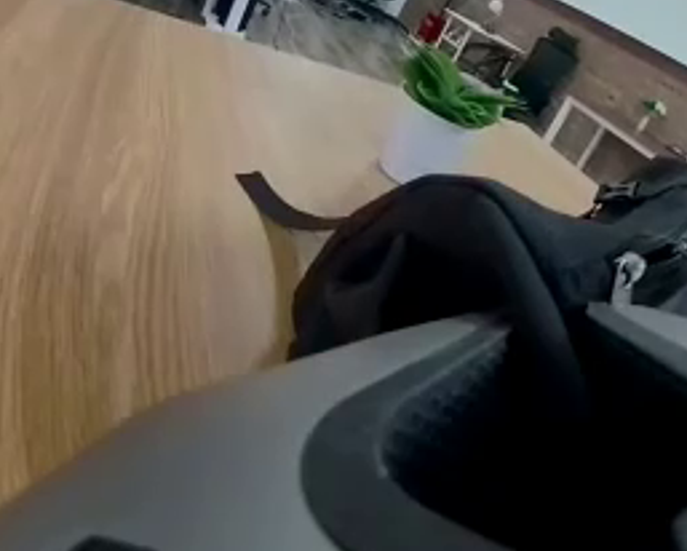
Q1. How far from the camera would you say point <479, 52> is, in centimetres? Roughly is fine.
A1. 341 cm

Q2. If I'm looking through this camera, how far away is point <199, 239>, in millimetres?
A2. 309 mm

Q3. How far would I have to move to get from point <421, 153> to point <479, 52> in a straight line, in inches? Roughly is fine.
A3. 148 in

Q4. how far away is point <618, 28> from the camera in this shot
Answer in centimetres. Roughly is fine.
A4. 239 cm

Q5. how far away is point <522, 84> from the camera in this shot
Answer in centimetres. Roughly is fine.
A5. 306 cm

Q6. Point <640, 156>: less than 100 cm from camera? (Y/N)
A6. N

